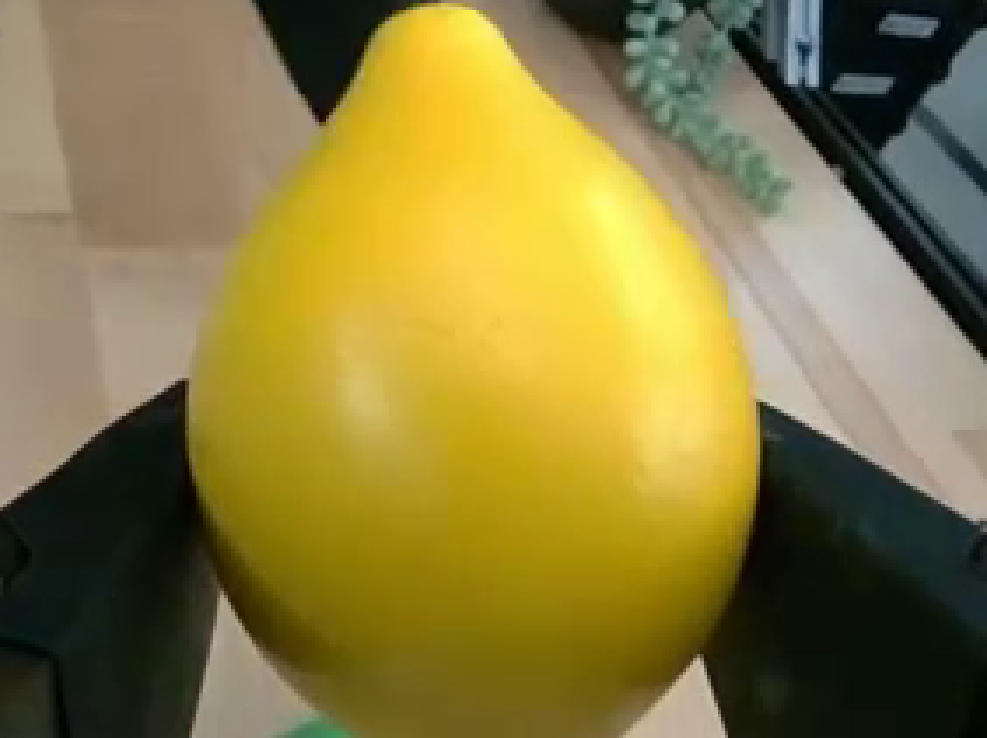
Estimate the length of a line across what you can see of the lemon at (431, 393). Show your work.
Real size ≈ 4.5 cm
Endpoints: (253, 220), (697, 652)
Size in the image = √((697 - 253)² + (652 - 220)²) = 619 px
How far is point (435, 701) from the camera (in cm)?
7.7
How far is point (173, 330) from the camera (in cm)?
31.9
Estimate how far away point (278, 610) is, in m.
0.080
